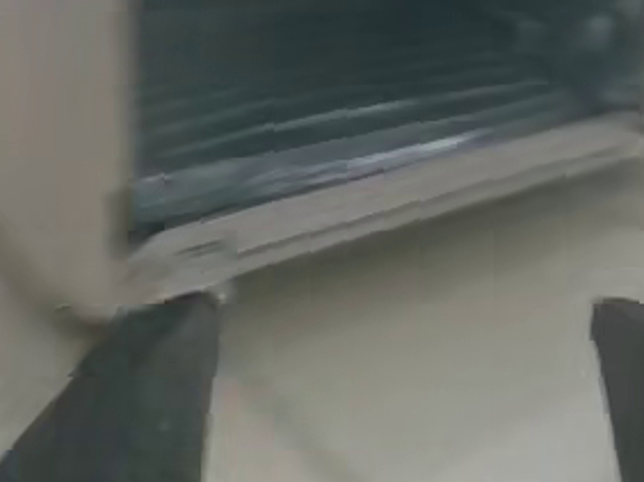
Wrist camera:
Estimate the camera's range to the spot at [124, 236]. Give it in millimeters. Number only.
229
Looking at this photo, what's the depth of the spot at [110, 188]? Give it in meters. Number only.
0.224
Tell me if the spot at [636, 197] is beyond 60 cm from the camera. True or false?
false
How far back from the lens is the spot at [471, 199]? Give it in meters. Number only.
0.287
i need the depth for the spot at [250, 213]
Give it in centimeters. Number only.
23.9
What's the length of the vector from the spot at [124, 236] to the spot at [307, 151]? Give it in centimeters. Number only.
7.0
